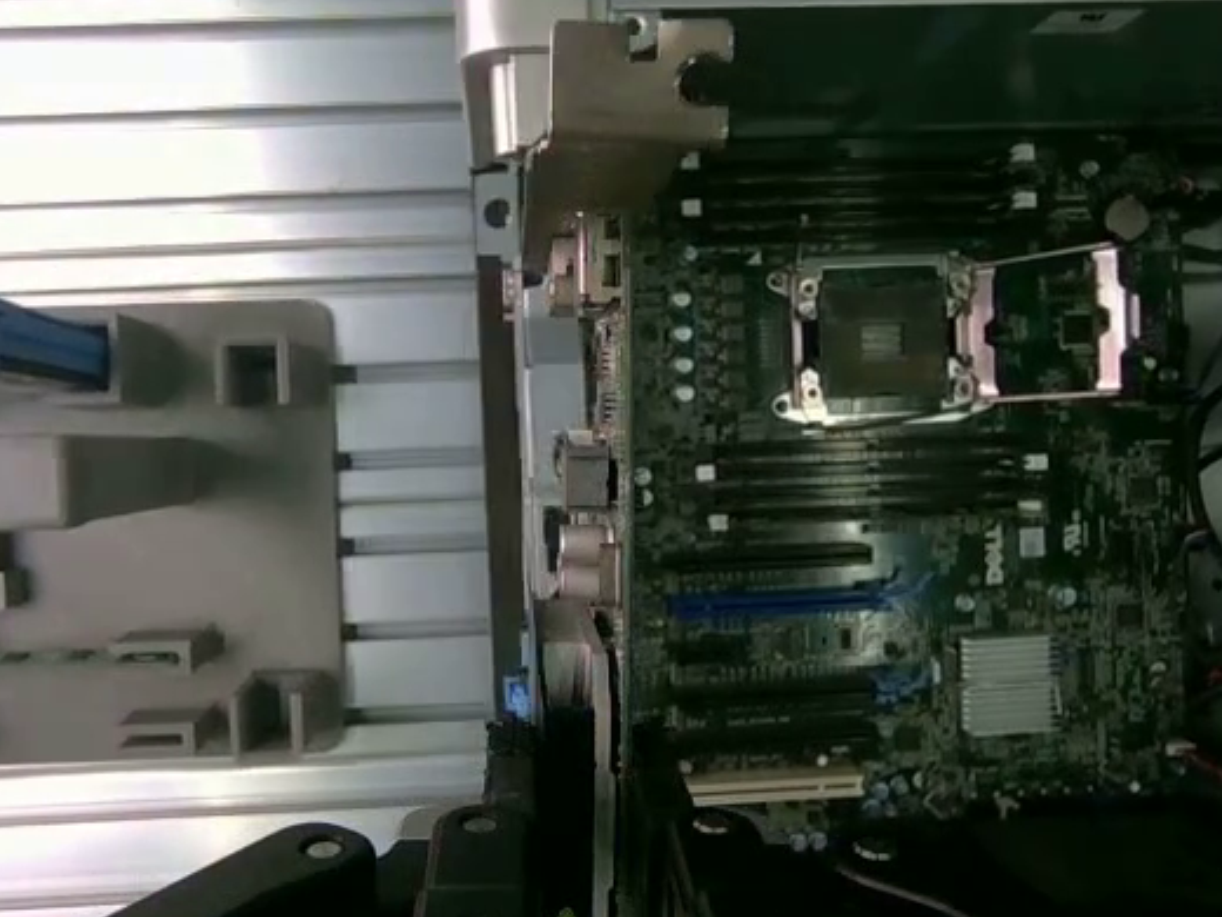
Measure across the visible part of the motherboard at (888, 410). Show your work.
True size ≈ 30.1 cm
Opposite edges: (885, 149), (895, 814)
Size in the image = √((895 - 885)² + (814 - 149)²) = 665 px
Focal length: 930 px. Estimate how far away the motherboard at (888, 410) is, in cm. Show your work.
Distance = focal length · true size / size in the image = 930 · 30.1 / 665 = 42.1 cm
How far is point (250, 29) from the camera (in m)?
0.423
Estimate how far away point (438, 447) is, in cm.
43.3
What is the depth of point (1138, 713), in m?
0.427
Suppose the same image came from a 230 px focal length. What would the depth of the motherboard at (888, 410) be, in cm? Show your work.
Distance = focal length · true size / size in the image = 230 · 30.1 / 665 = 10.4 cm
